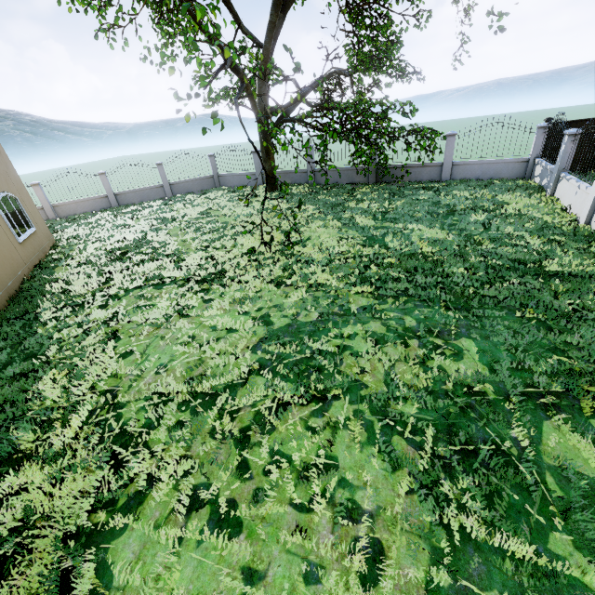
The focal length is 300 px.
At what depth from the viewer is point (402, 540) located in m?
3.08

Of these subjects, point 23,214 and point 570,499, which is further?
point 23,214

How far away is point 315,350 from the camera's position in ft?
18.8

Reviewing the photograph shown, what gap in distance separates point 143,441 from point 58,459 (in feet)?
4.05

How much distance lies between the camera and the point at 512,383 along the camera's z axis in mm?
4465

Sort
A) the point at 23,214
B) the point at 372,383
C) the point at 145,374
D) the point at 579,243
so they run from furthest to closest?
the point at 23,214 → the point at 579,243 → the point at 145,374 → the point at 372,383

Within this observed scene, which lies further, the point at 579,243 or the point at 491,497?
the point at 579,243

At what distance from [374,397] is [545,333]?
3.51 metres

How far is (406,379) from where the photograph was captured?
16.1 ft

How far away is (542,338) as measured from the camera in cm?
532

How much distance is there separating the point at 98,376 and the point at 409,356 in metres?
5.93

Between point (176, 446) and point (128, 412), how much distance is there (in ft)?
3.99

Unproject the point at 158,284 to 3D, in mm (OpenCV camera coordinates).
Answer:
(-4270, -414, 9141)

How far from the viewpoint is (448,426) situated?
4152 mm

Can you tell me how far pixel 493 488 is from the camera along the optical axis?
11.2 feet

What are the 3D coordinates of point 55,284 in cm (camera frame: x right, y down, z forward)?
(-818, -46, 1005)

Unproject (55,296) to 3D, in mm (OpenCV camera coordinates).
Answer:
(-7543, -43, 9266)

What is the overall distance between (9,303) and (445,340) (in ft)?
39.9

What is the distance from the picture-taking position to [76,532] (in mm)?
3635

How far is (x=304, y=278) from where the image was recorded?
801cm

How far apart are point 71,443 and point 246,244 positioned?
24.2 ft

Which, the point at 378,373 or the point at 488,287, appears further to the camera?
the point at 488,287

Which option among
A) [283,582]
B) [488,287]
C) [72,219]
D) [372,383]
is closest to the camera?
[283,582]
